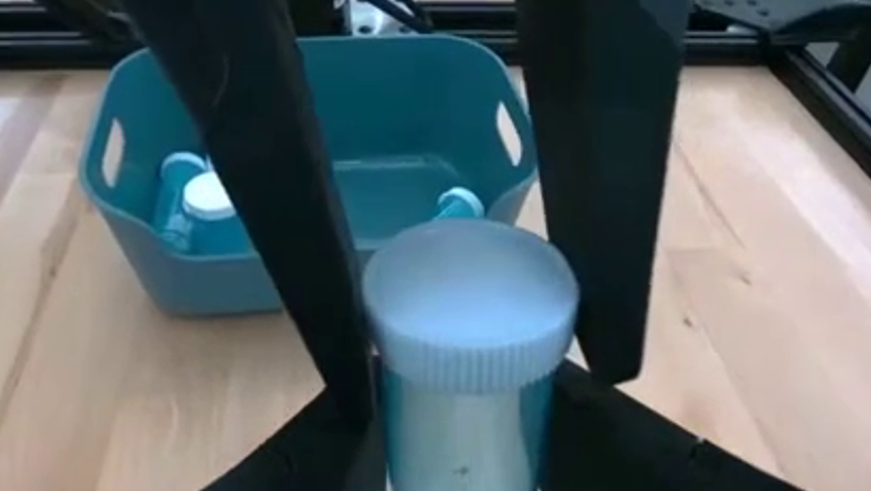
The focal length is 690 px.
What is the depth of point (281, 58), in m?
0.07
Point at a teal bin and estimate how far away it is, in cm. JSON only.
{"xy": [415, 92], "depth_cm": 40.2}
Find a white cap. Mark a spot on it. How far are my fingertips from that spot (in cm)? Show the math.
Where the fingertips would meet: at (454, 380), depth ≈ 10.9 cm
White cap: at (466, 283), depth ≈ 8.2 cm
Ahead = object depth - fingertip depth = 8.2 - 10.9 = -2.7 cm
Right of the fingertips ≈ -0.1 cm
Down from the fingertips ≈ -1.6 cm
Straight-line distance = √(ahead² + right² + down²) = √((-2.7)² + (-0.1)² + (-1.6)²) = 3.1 cm
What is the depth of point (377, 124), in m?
0.41
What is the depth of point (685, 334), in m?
0.34
